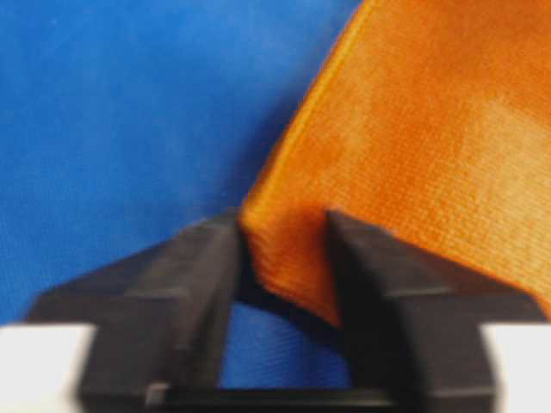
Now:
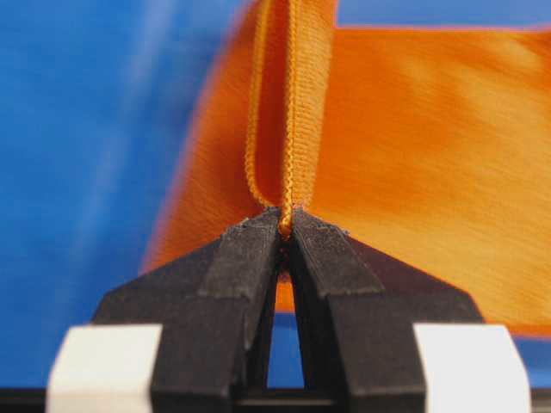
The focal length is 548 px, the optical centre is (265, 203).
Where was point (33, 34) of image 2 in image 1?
out of view
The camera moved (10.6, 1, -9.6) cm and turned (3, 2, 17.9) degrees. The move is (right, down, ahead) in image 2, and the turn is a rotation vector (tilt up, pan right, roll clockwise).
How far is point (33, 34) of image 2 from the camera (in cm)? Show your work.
In image 1: out of view, so can't triangulate
Estimated depth ≈ 31.5 cm
